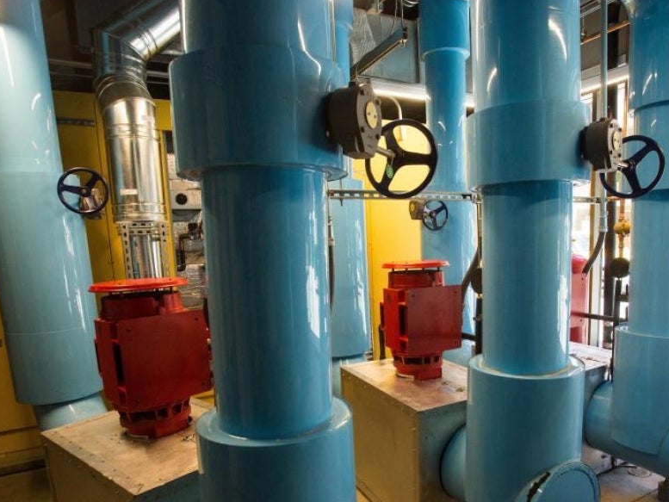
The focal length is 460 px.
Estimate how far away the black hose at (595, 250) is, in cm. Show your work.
Edges: (605, 230), (585, 273)
Actual span ≈ 16.8 cm
Span in pixels = sqrt((605 - 585)^2 + (273 - 230)^2) = 47 px
Depth = focal length * actual span / span in pixels = 460 * 16.8 / 47 = 164.4 cm
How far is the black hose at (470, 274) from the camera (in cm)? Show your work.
Edges: (478, 244), (473, 291)
Actual span ≈ 21.8 cm
Span in pixels = sqrt((478 - 473)^2 + (291 - 244)^2) = 47 px
Depth = focal length * actual span / span in pixels = 460 * 21.8 / 47 = 213.4 cm
